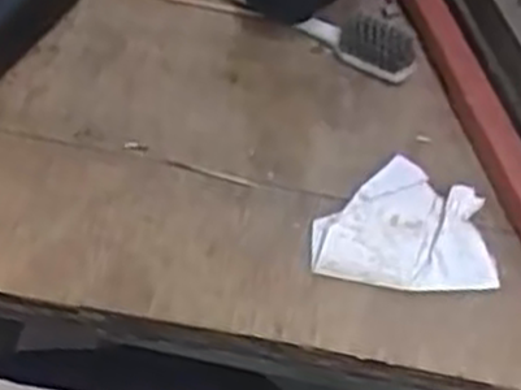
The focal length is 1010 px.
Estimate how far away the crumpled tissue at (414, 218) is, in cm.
30.5
